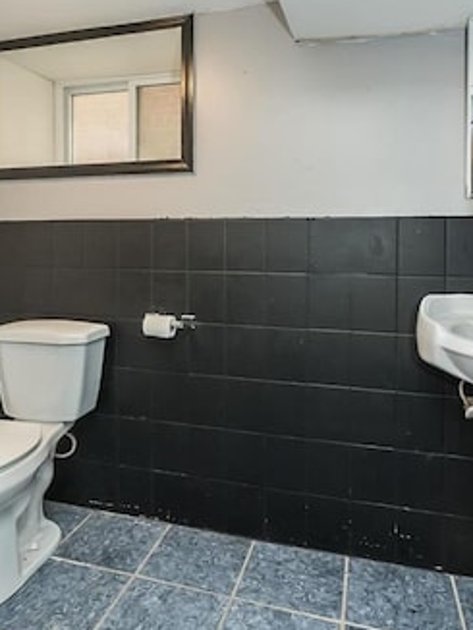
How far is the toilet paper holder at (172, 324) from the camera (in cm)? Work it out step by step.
Endpoints: (141, 324), (195, 327)
True size ≈ 20.6 cm
Apparent size = √((195 - 141)² + (327 - 324)²) = 54 px
Focal length ≈ 480 px
Depth = focal length × true size / apparent size = 480 × 20.6 / 54 = 183.1 cm
